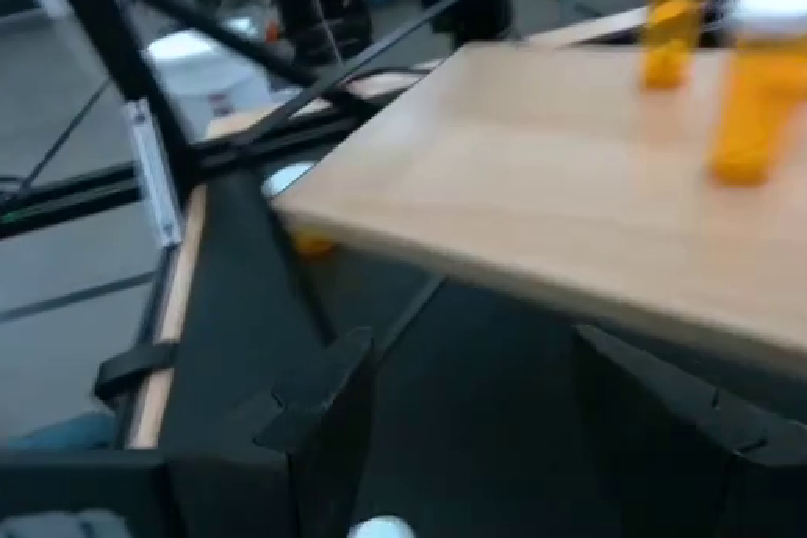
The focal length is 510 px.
For a straight-on approach to the white cap located at (790,8), what lateral and vertical repositioning does the gripper need first?

Right 3.8 inches; up 2.9 inches.

How far left or right should I steer the arm to line up with the bottle located at (665,32)?

Right 4.0 inches.

Distance of the bottle located at (665,32) from the lens?

9.2 inches.

Tell me how much farther the gripper must advance to line up with the white cap located at (790,8).

2.7 inches.

